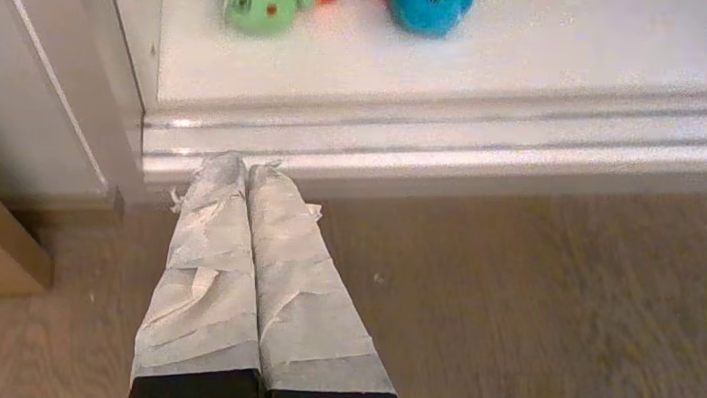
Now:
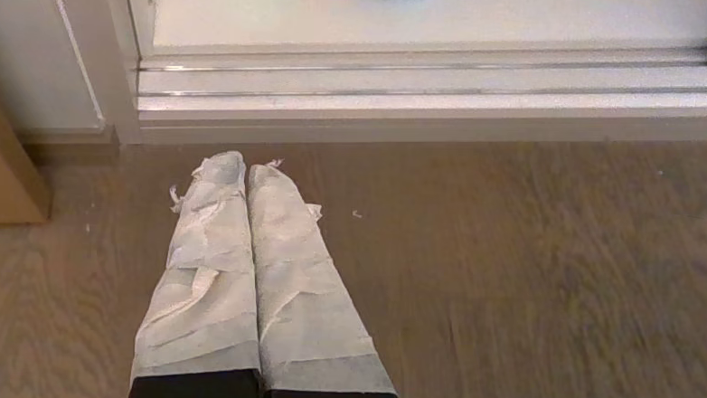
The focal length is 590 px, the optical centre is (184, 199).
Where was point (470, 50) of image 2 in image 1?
[498, 98]
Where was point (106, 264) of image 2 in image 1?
[112, 337]
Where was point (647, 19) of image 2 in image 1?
[691, 61]
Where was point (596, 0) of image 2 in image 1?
[634, 40]
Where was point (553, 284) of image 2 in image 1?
[593, 356]
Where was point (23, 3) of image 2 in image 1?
[14, 84]
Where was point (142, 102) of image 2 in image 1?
[147, 162]
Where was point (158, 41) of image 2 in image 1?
[163, 94]
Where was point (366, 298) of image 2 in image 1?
[391, 374]
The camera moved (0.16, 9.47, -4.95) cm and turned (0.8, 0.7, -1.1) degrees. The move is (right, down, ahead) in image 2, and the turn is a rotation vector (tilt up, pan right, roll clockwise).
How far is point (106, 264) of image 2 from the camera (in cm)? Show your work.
Match in image 1: (112, 337)
Lens distortion: small
Corrected for the turn = (112, 337) rotated by (-0.8, -0.7, 1.1) degrees = (102, 344)
Shift in y = 344 − 264 = 80 px
Pixels from centre = 344 − 199 = 145 px
Depth = (focal length × move down − pixels from centre × move ahead) ÷ shift = (590 × 9.47 − 145 × (-4.95)) ÷ 80 = (5587.3 − (-717.75)) ÷ 80 = 6305.05 ÷ 80 = 78.8 cm
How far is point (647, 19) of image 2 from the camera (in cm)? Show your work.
Match in image 1: (691, 61)
Lens distortion: small
Corrected for the turn = (691, 61) rotated by (-0.8, -0.7, 1.1) degrees = (680, 81)
Shift in y = 81 − 19 = 62 px
Pixels from centre = 81 − 199 = -118 px
Depth = (focal length × move down − pixels from centre × move ahead) ÷ shift = (590 × 9.47 − (-118) × (-4.95)) ÷ 62 = (5587.3 − 584.1) ÷ 62 = 5003.2 ÷ 62 = 80.7 cm
